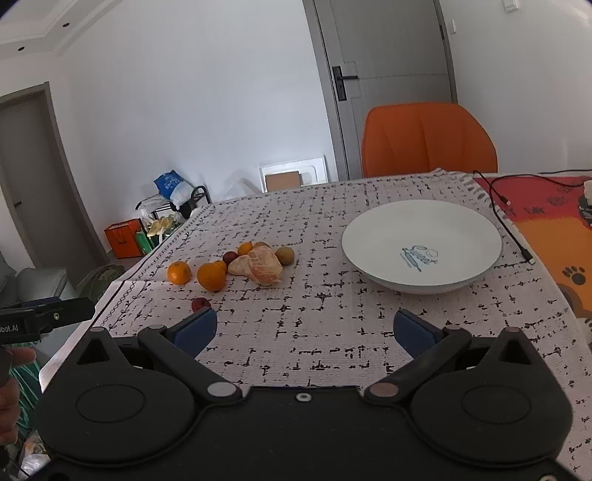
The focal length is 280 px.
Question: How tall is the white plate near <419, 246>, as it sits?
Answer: 3.8 cm

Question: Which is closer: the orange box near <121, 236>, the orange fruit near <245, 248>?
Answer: the orange fruit

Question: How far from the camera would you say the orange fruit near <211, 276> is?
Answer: 35.7 cm

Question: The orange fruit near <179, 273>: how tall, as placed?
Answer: 2.9 cm

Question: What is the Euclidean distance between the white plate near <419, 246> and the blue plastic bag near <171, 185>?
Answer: 195.7 cm

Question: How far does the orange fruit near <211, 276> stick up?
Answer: 3.2 cm

